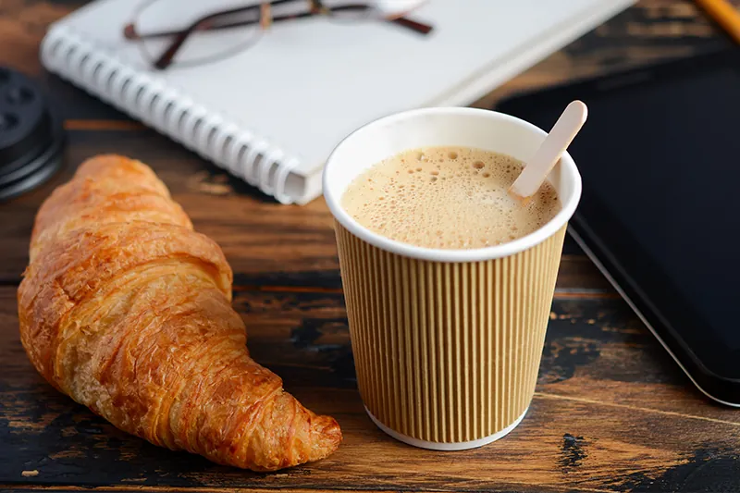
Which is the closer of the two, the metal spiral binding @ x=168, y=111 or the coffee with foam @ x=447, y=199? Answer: coffee with foam
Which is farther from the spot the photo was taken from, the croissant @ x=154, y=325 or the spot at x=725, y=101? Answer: spot at x=725, y=101
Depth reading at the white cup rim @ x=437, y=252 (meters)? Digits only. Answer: 0.399
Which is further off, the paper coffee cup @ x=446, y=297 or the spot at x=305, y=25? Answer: spot at x=305, y=25
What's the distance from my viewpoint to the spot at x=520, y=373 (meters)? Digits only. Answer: 0.446
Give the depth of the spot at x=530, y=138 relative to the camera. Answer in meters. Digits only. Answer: 0.438
